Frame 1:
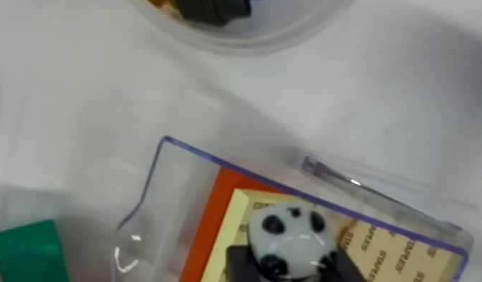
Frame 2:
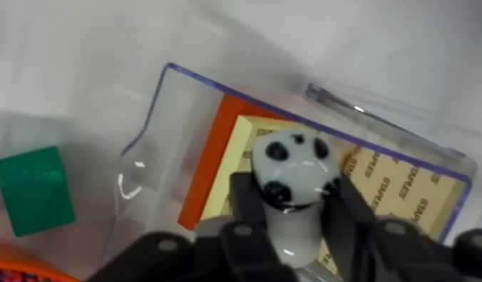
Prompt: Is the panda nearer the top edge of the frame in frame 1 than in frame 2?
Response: no

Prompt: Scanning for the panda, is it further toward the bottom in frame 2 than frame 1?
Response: no

